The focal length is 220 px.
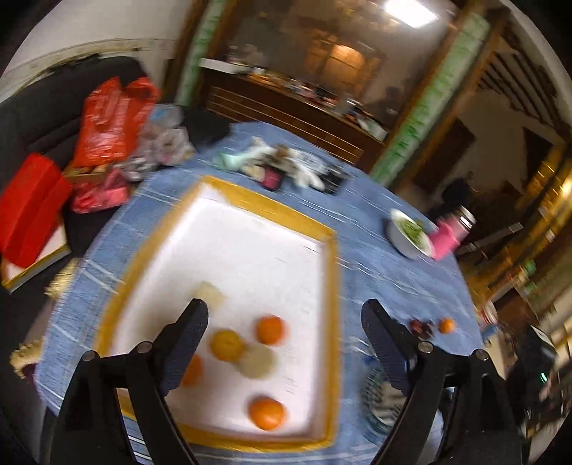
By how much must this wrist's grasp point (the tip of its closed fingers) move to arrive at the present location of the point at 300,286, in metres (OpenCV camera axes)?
(0.021, 0.030, 0.174)

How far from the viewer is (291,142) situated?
65.5 cm

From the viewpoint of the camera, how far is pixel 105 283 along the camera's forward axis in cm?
17.2

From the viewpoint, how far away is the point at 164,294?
213 millimetres

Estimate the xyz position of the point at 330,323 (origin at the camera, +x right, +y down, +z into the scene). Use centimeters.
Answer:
(5.6, 10.3, 25.6)

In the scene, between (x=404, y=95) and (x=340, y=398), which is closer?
(x=340, y=398)

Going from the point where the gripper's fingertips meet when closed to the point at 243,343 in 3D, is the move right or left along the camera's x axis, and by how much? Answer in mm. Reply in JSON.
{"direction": "left", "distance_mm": 40}

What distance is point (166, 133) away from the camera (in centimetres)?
79.2

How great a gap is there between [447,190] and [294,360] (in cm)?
347.6

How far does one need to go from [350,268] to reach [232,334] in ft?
0.811

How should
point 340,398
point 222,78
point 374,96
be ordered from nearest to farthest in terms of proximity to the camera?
point 340,398 → point 222,78 → point 374,96

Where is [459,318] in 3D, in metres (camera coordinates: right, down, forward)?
(0.474, 0.210, 0.429)

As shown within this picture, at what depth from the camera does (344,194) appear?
559 millimetres

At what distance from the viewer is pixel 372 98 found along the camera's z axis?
1.104 m

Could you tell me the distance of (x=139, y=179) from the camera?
609 mm

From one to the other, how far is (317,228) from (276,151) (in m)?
0.163

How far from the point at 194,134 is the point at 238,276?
892mm

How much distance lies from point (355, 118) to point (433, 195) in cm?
435.2

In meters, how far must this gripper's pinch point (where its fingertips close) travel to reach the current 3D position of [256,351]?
0.095

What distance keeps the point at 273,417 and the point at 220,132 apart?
1.150 meters

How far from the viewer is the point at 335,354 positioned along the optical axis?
217 millimetres

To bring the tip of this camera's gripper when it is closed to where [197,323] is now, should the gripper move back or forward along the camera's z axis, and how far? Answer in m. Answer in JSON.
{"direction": "back", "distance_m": 0.034}

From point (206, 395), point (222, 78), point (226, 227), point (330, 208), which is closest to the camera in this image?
point (206, 395)

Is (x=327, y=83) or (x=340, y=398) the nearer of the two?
(x=340, y=398)

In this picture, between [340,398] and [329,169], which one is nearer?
[340,398]

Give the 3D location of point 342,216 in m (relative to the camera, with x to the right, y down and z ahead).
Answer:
(0.128, -0.055, 0.478)

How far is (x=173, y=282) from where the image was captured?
0.745ft
